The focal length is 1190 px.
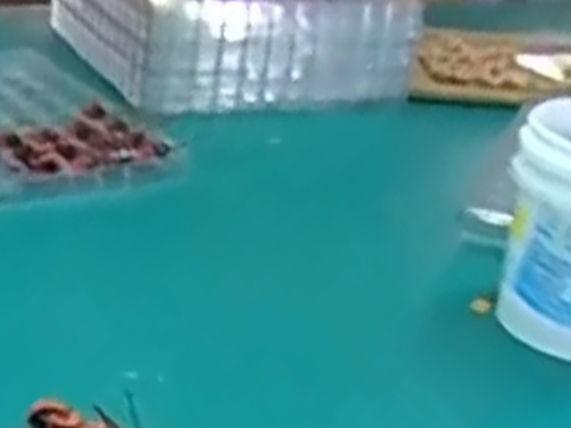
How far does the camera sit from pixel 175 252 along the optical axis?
87.7 cm

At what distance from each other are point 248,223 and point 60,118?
0.193 meters

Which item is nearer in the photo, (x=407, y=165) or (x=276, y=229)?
(x=276, y=229)

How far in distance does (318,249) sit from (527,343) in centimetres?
18.0

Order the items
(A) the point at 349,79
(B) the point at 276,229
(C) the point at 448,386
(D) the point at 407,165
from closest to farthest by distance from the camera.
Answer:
1. (C) the point at 448,386
2. (B) the point at 276,229
3. (D) the point at 407,165
4. (A) the point at 349,79

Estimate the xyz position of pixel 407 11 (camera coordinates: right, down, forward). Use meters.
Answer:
(0.113, -0.189, 1.145)

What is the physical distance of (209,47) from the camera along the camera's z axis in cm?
107.5

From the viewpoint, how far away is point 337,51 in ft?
3.738

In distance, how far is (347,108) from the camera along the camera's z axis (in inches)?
45.74

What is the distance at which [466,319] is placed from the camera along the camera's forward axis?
0.819 meters

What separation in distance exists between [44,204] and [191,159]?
0.449 ft

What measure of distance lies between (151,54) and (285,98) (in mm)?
139

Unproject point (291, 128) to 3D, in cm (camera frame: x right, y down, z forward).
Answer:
(0.5, -7.7, 109.2)

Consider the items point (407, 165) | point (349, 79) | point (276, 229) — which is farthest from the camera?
point (349, 79)

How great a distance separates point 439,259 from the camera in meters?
0.879

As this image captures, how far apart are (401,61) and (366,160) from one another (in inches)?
6.21

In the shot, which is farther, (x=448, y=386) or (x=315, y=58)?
(x=315, y=58)

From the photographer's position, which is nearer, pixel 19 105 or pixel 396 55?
pixel 19 105

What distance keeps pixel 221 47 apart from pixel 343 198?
0.203 meters

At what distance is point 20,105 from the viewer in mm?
1014

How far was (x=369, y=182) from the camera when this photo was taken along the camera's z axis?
1.013 metres

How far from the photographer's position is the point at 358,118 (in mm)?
1143

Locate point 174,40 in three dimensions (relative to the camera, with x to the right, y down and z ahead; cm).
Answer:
(-9.8, -15.2, 105.9)
